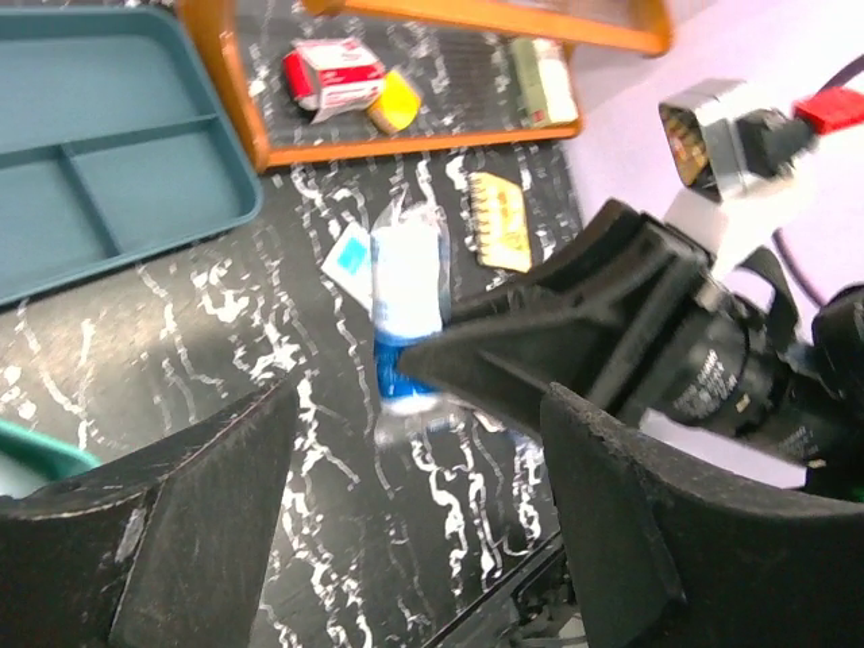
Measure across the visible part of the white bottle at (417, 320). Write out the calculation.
Actual size ≈ 3.0 cm
Edges: (373, 321), (443, 320)
Size in pixels = √((443 − 373)² + (321 − 320)²) = 70 px
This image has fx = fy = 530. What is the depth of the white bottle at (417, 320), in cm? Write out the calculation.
Distance = focal length × actual size / size in pixels = 530 × 3.0 / 70 = 22.7 cm
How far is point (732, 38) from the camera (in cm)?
59.7
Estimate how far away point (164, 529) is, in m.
0.08
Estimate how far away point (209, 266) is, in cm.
38.1
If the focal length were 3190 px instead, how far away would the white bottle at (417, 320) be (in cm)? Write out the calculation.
Distance = focal length × actual size / size in pixels = 3190 × 3.0 / 70 = 136.7 cm
